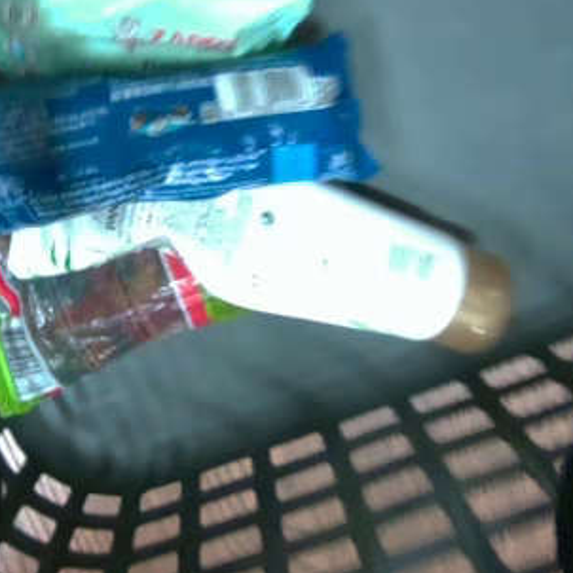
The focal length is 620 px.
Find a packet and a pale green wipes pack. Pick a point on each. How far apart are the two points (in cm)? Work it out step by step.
Packet: pixel (25, 154), depth: about 21.9 cm
Pale green wipes pack: pixel (67, 8), depth: about 21.1 cm
Difference in the image plane: about 5.2 cm
Depth difference = 21.9 - 21.1 = 0.8 cm
Straight-line distance = sqrt(difference in the image plane^2 + depth difference^2) = sqrt(5.2^2 + 0.8^2) = 5.3 cm
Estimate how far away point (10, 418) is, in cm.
29.2
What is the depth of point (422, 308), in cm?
25.7
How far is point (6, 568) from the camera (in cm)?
24.2
